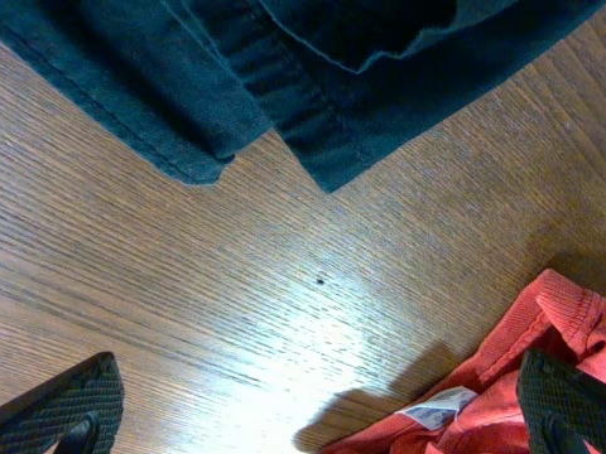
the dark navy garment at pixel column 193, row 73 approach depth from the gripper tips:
24 mm.
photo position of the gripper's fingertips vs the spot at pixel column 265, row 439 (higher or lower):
Higher.
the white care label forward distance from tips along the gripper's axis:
68 mm.
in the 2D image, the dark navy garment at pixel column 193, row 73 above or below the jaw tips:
Above.
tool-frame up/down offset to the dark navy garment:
Up: 63 mm.
